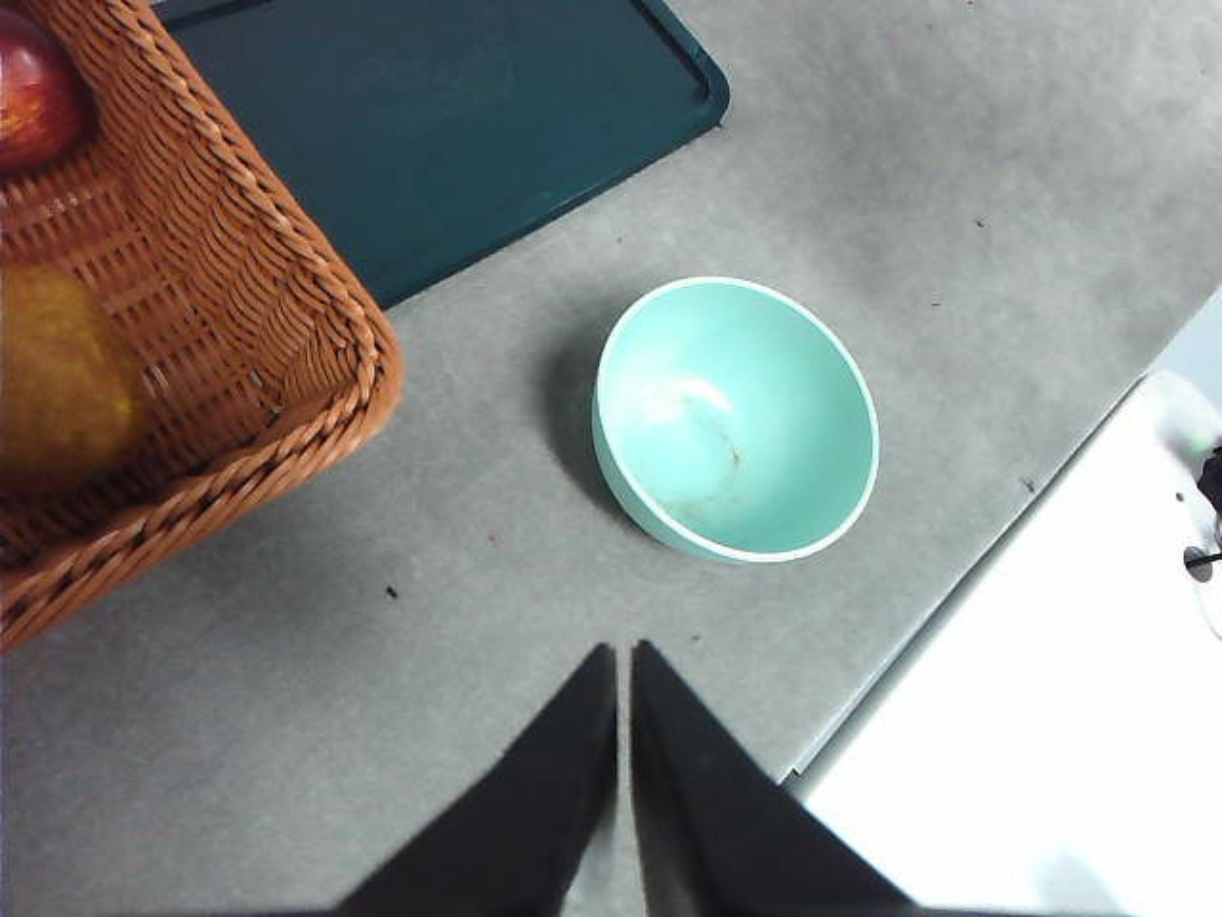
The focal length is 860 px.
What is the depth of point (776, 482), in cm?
37.9
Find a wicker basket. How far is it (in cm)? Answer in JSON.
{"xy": [273, 371], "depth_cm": 31.9}
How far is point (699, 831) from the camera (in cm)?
7.6
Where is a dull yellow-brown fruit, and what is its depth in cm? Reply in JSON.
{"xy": [73, 402], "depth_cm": 26.4}
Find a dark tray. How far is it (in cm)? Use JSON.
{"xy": [434, 128], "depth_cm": 39.7}
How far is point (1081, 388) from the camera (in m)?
0.482
